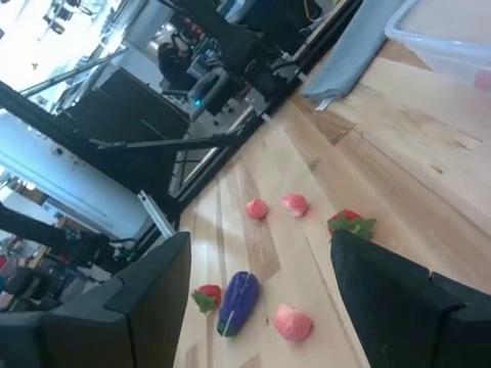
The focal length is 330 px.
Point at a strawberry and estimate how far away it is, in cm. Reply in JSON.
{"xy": [207, 295], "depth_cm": 42.8}
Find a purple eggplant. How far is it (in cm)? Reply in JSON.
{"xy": [241, 292], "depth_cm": 36.8}
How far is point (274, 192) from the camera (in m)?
0.499
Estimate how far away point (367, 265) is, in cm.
8.2
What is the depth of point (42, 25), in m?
3.808
